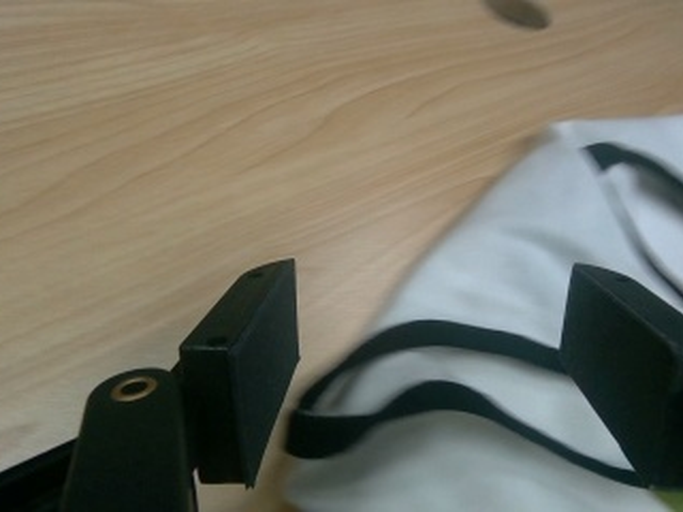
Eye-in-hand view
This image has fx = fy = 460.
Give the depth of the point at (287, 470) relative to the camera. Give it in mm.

approximately 119 millimeters

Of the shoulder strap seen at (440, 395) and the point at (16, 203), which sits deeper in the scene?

the point at (16, 203)

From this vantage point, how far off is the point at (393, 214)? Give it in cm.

approximately 17.5 centimeters

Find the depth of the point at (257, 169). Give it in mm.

approximately 177 millimeters

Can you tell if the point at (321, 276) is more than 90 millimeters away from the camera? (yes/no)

yes

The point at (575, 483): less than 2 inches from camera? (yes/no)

no

